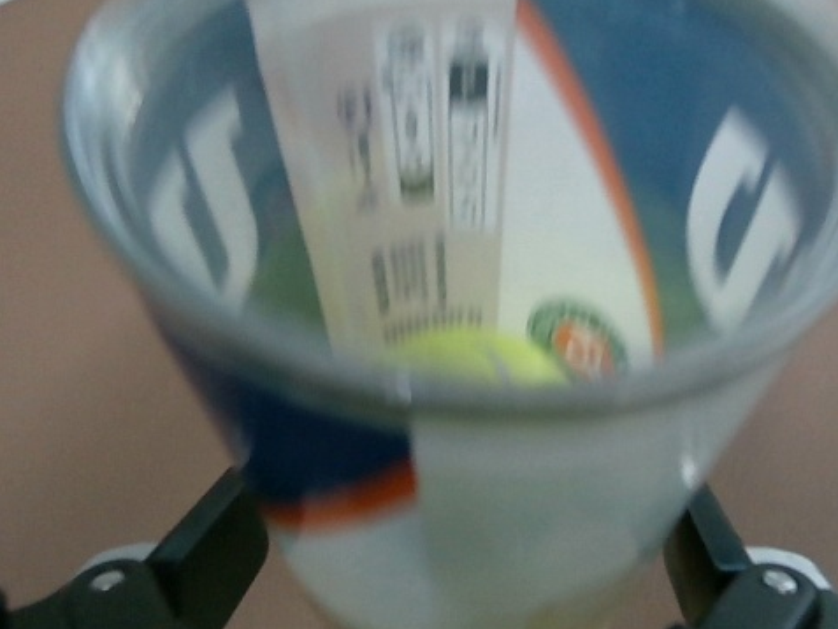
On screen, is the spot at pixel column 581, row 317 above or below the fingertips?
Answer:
Above.
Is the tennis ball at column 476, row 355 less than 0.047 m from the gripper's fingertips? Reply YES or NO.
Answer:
NO.
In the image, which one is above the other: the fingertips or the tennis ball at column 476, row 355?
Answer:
The tennis ball at column 476, row 355.
